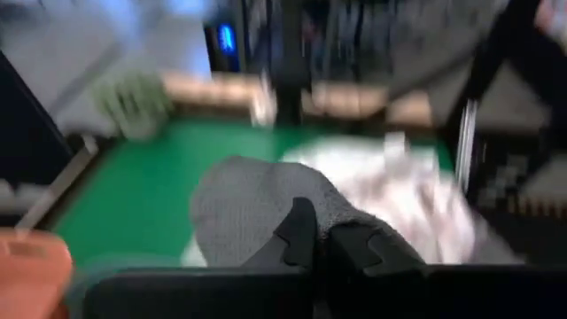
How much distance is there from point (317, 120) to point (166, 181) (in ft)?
1.267

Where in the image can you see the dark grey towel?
[257, 208]

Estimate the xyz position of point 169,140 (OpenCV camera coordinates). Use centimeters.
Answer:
(-27.4, -5.1, 67.3)

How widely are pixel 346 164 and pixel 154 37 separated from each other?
3.409 meters

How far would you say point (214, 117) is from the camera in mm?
740

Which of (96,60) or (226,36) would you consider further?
(96,60)

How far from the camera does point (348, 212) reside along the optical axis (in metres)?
0.089

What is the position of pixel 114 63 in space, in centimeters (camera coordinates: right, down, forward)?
(-165.4, -95.3, 274.0)

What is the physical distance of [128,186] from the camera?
1.874ft

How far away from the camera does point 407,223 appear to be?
40.5 cm

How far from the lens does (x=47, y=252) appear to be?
0.347m

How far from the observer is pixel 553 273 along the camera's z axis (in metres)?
0.035

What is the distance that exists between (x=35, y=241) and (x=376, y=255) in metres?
0.440

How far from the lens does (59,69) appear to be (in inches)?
103.87

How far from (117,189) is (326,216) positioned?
59.2cm

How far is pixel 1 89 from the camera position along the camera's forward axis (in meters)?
0.994

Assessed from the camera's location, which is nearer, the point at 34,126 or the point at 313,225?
the point at 313,225
